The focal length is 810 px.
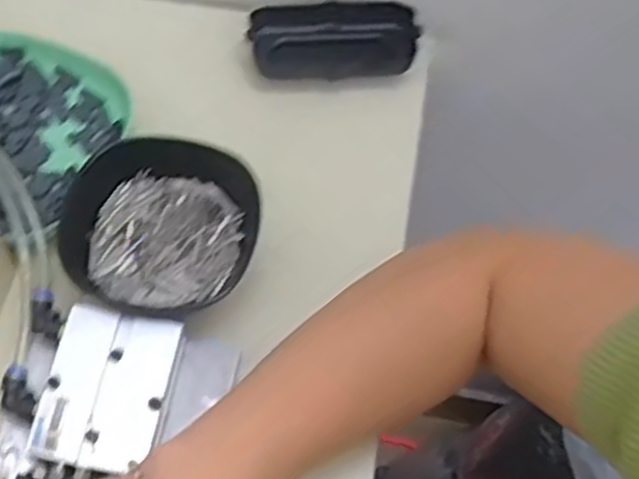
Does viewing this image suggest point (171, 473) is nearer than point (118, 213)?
Yes

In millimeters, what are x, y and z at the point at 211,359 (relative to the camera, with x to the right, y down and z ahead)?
(-60, 67, 445)

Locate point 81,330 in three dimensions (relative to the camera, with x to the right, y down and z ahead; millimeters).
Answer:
(-126, 48, 418)

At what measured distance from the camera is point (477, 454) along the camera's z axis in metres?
0.971

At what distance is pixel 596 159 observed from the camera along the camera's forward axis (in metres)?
0.438

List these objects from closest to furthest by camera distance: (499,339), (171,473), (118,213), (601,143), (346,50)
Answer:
(171,473)
(499,339)
(601,143)
(118,213)
(346,50)

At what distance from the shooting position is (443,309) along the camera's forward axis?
39.0 cm

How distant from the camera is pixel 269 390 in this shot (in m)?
0.374

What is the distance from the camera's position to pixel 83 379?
407mm

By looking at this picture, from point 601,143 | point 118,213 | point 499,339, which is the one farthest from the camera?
point 118,213

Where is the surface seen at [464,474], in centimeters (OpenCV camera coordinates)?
(17.4, 28.3, 97.9)

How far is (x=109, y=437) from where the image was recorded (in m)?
0.394

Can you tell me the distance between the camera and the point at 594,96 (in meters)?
0.402

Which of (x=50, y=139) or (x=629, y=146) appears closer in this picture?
(x=629, y=146)

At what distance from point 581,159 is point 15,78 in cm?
34.8

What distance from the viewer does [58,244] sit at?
1.418 feet

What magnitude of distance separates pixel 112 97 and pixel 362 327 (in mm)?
237

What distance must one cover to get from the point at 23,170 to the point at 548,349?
1.087 feet

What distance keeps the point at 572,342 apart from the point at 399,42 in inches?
9.83

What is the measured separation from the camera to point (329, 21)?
1.815 ft

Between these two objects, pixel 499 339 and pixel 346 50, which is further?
pixel 346 50

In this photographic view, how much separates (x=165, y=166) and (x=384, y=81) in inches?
6.15

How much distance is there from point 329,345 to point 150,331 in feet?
0.327
